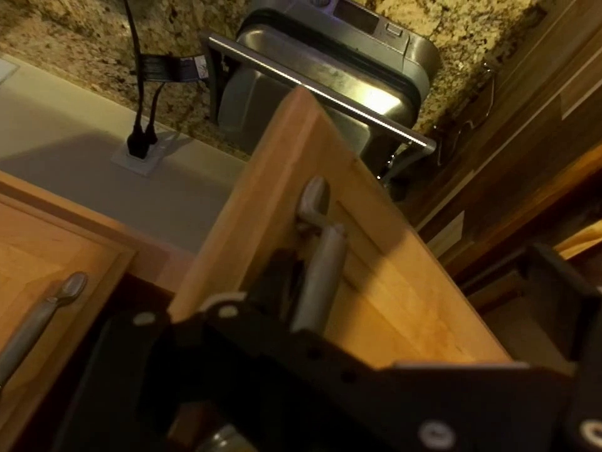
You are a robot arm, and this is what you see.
The spot at pixel (x=436, y=375) — depth?
=> 9.2 cm
What distance separates the spot at pixel (x=412, y=177) from the camera?
=> 87.7 cm
Report the depth difference of the spot at pixel (x=128, y=32) with respect to the spot at pixel (x=527, y=33).
=> 23.0 cm
How far is the spot at pixel (x=151, y=271) from where the picture was taken?
=> 40.0 cm
Give the depth of the spot at pixel (x=51, y=49) relative to the camera.
=> 86.9 cm
